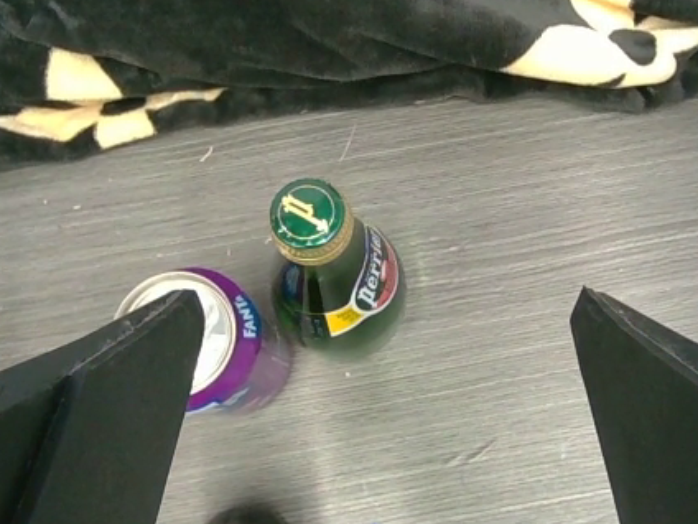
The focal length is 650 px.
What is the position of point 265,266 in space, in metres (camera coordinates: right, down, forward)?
(-0.050, 0.002, 0.403)

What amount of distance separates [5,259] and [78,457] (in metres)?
0.365

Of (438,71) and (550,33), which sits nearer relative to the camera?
(550,33)

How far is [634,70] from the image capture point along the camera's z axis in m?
0.359

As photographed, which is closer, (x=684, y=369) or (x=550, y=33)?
(x=684, y=369)

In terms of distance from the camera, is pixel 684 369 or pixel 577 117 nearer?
pixel 684 369

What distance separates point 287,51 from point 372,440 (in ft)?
0.742

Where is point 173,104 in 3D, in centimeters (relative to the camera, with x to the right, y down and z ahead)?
(-11.0, -10.0, 41.2)

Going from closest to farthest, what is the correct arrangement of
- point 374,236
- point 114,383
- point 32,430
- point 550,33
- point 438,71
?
point 32,430 → point 114,383 → point 374,236 → point 550,33 → point 438,71

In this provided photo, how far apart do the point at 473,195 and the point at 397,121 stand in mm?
70

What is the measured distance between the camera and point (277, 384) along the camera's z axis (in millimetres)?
362

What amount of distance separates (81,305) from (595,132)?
341mm

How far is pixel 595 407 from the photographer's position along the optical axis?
0.437ft

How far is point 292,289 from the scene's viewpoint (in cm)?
26.8

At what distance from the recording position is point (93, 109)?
424mm

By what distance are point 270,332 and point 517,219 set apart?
17.2 cm

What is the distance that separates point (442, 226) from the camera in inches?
15.78

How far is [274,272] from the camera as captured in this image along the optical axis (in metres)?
0.296

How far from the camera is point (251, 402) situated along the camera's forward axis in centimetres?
34.0

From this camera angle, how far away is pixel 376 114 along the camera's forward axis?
0.421m

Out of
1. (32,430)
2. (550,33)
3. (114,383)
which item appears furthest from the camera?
(550,33)

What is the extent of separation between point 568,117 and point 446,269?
131 millimetres

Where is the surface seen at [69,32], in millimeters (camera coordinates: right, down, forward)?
(-154, -127, 360)
